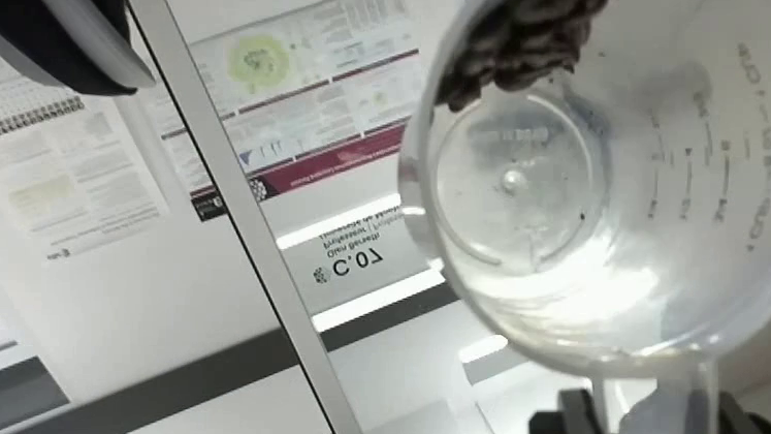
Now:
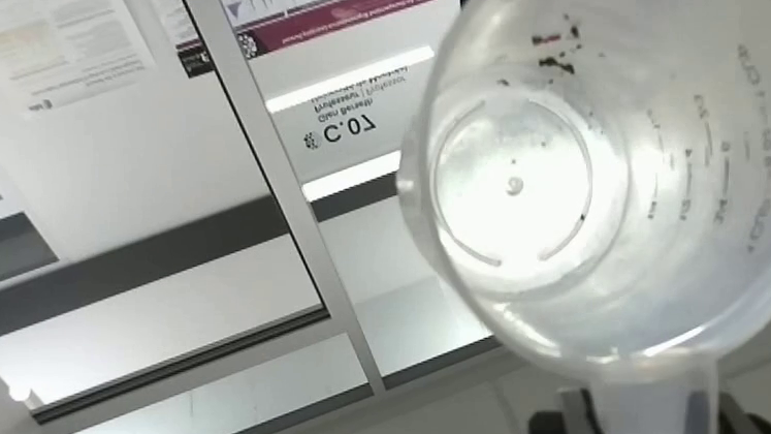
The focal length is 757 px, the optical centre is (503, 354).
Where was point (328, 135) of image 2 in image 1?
[337, 269]
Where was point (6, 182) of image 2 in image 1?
[22, 328]
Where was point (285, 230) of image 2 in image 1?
[295, 361]
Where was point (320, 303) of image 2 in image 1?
[330, 433]
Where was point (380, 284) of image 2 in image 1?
[390, 411]
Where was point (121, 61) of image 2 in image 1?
[137, 209]
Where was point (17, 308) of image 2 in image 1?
out of view
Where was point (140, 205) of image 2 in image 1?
[153, 344]
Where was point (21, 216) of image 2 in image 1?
[34, 360]
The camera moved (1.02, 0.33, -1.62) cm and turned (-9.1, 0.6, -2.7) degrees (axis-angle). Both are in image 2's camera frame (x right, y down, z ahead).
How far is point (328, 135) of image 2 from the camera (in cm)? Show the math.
Same point in image 1: (337, 269)
Lens distortion: small
Without the rotation = (337, 269) rotated by (9.1, -0.6, 2.7) degrees = (330, 135)
Shift in x = 330 - 328 = 2 px, too small to triangulate
Depth ≈ 252.6 cm
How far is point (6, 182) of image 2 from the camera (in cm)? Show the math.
Same point in image 1: (22, 328)
Lens distortion: small
Without the rotation = (22, 328) rotated by (9.1, -0.6, 2.7) degrees = (5, 182)
Shift in x = 5 - 6 = -1 px, too small to triangulate
Depth ≈ 232.2 cm
